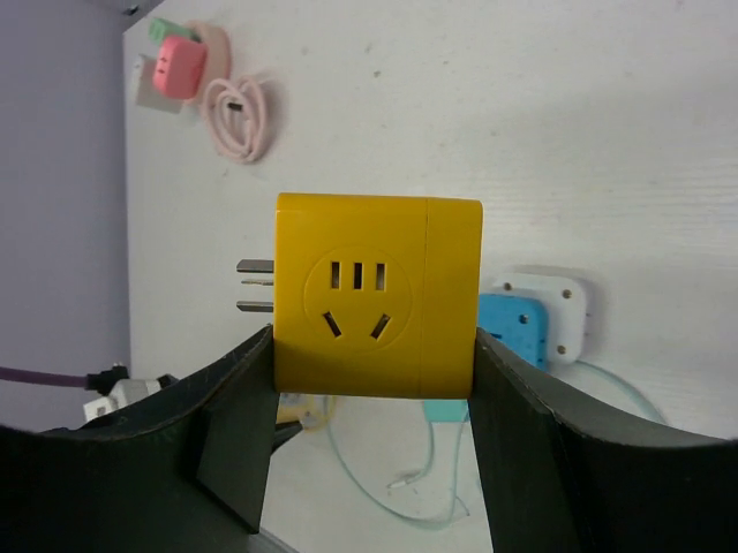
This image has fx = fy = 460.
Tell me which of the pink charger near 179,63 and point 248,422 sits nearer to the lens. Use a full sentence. Measured from the camera, the closer of the pink charger near 179,63 and point 248,422 is point 248,422.
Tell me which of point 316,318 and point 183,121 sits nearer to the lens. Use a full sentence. Measured from the camera, the closer of point 316,318 and point 183,121 is point 316,318.
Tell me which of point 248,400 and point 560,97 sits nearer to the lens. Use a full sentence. Measured from the camera, the closer of point 248,400 and point 560,97 is point 248,400.
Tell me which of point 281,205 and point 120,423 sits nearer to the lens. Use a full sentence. Measured from the camera, the closer of point 281,205 and point 120,423 is point 120,423.
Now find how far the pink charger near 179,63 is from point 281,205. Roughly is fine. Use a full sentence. Measured point to point, point 281,205 and the pink charger near 179,63 are 47 cm apart.
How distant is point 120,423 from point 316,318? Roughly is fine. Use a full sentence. A string stretched from point 316,318 to point 120,423 would measure 6 cm.
